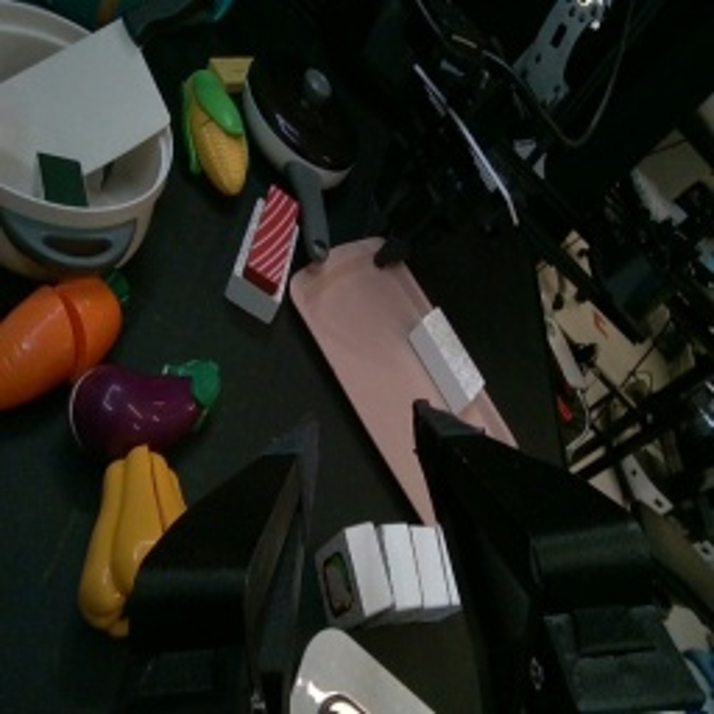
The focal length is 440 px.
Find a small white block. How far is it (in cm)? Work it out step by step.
Location: (436, 347)
Edges: (430, 370), (464, 350)
Apparent span = √((464 - 430)² + (370 - 350)²) = 39 px
Physical span ≈ 3.5 cm
Depth = focal length × physical span / apparent span = 440 × 3.5 / 39 = 39.5 cm
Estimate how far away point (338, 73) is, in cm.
55.0
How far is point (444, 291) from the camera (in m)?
0.476
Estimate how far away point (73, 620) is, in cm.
19.4
